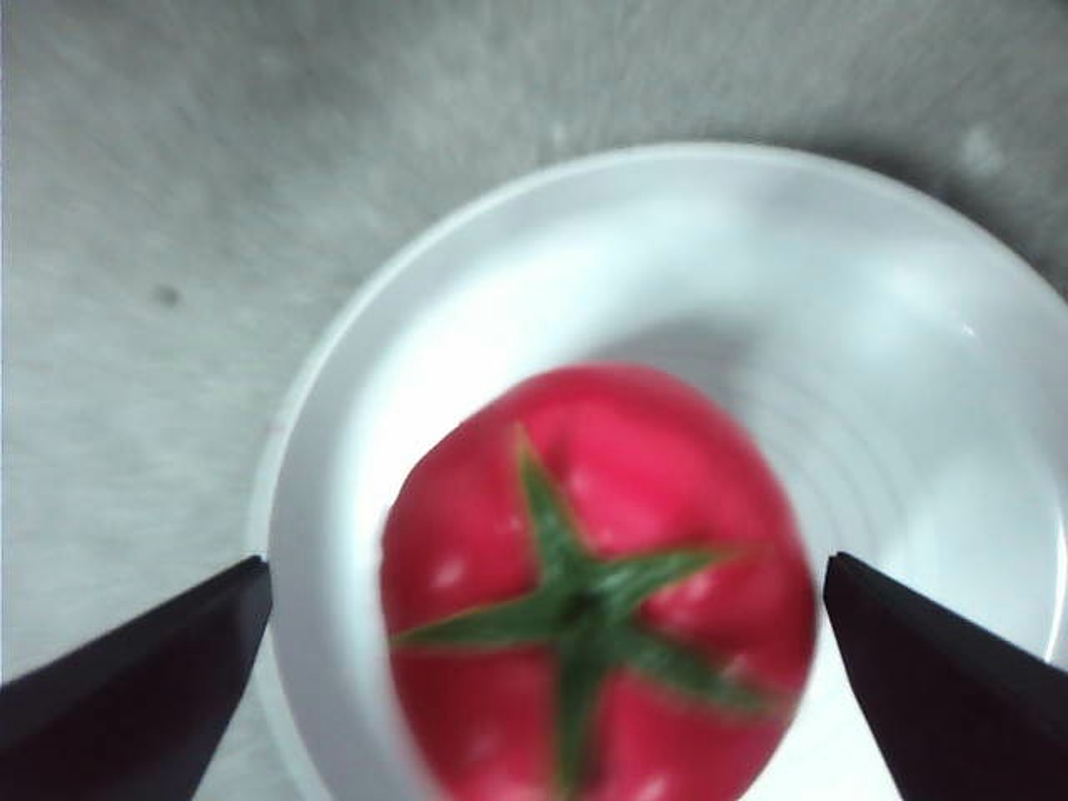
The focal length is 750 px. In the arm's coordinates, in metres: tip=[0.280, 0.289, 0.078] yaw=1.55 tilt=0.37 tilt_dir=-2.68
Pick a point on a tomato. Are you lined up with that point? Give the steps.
Tomato: at (599, 586)
Where the gripper would land: (553, 578)
Gap right in the image ≈ 0.010 m
Gap up in the image ≈ 0.006 m
Image right, in the arm's axes = (cos(yaw), sin(yaw)) = (cos(1.55), sin(1.55)) = (0.021, 1.000)
Image up, in the arm's axes = (-sin(yaw), cos(yaw)) = (-1.000, 0.021)
Move = gap right · image right + gap up · image up = 0.010 · (0.021, 1.000) + 0.006 · (-1.000, 0.021) = (-0.006, 0.010) m
Goal = tip + move = (0.280, 0.289) + (-0.006, 0.010) = (0.274, 0.299) m
Distance to move = √((-0.006)² + 0.010²) = 0.012 m
Lined up (within 0.02 m)? 0.012 < 0.02, so yes
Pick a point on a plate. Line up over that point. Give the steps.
Plate: at (501, 286)
Where the gripper would land: (553, 578)
Gap right in the image ≈ -0.019 m
Gap up in the image ≈ 0.053 m
Image right, in the arm's axes = (cos(yaw), sin(yaw)) = (cos(1.55), sin(1.55)) = (0.021, 1.000)
Image up, in the arm's axes = (-sin(yaw), cos(yaw)) = (-1.000, 0.021)
Move = gap right · image right + gap up · image up = -0.019 · (0.021, 1.000) + 0.053 · (-1.000, 0.021) = (-0.053, -0.018) m
Goal = tip + move = (0.280, 0.289) + (-0.053, -0.018) = (0.227, 0.271) m
Distance to move = √((-0.053)² + (-0.018)²) = 0.056 m
Lined up to begin with (within 0.02 m)? 0.056 ≥ 0.02, so no
